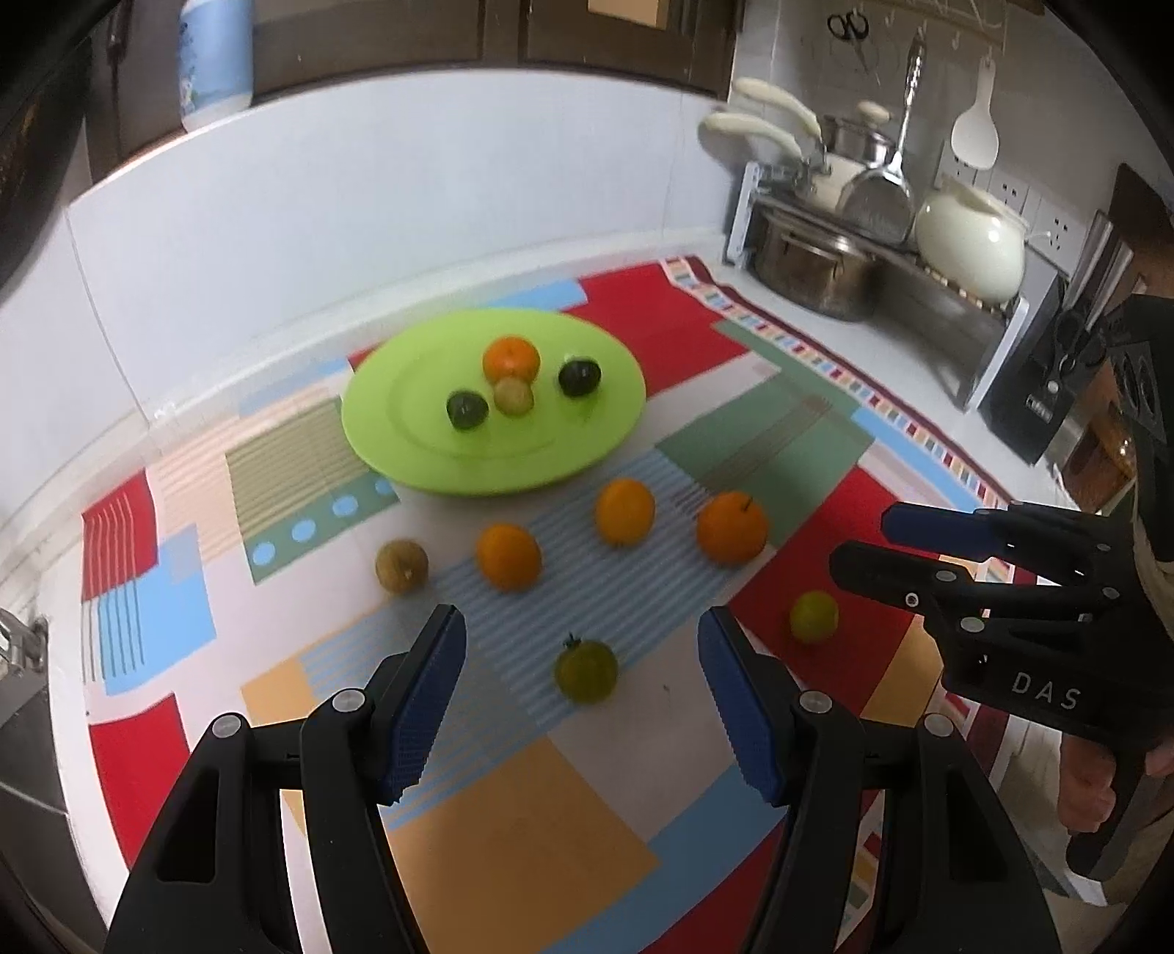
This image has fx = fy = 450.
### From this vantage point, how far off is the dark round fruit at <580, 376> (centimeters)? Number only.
31

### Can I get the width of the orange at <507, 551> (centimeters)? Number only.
3

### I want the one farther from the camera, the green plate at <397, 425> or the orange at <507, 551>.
green plate

